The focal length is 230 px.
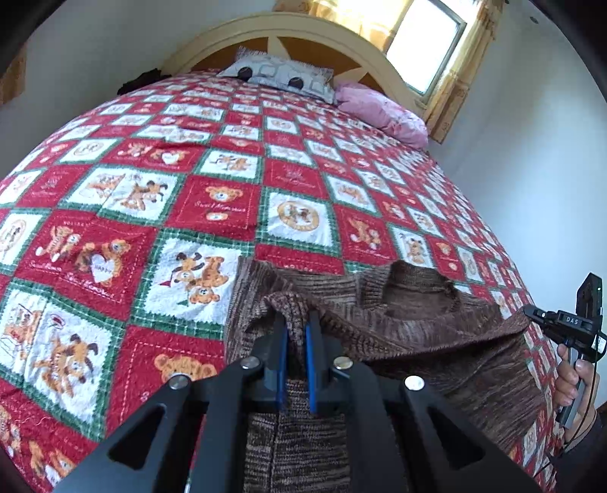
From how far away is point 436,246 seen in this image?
0.36 metres

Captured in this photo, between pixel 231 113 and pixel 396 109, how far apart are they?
101.2cm

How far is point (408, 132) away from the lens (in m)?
1.02

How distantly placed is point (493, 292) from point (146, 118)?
32.49 inches

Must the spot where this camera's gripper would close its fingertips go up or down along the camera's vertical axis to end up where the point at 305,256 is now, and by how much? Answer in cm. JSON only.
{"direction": "up", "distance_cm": 3.7}

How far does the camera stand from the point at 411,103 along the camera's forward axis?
3.934ft

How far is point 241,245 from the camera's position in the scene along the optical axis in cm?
21.0

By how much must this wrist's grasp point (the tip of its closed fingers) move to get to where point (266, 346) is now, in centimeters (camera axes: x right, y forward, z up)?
(-1.2, -4.0, -0.1)

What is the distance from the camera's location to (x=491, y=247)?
56.0 cm

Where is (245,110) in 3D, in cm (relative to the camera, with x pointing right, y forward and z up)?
(-13.8, 52.6, 40.2)

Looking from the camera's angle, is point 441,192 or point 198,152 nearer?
point 198,152

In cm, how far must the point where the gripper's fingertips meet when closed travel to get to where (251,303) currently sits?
4.4

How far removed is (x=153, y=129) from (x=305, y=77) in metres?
0.97

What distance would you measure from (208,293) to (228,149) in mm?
255

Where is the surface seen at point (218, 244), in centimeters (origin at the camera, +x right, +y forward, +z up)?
(-7.1, 20.3, 1.4)

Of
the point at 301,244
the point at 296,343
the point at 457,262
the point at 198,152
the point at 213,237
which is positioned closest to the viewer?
the point at 296,343

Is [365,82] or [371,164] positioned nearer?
[371,164]

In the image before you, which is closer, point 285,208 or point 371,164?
point 285,208

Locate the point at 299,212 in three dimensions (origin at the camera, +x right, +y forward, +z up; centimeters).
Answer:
(0.3, 26.6, 5.3)

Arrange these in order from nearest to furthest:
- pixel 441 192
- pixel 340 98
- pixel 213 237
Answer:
pixel 213 237, pixel 441 192, pixel 340 98

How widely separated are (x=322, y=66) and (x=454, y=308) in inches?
58.98

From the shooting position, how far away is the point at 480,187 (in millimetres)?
1456

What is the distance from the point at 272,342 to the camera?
0.296ft

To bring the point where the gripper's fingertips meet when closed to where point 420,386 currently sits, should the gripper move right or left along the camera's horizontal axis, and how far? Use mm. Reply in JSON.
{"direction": "right", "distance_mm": 41}

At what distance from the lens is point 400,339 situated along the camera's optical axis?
0.18 metres

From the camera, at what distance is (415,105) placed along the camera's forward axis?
1.22 metres

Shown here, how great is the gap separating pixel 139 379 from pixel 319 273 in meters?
0.17
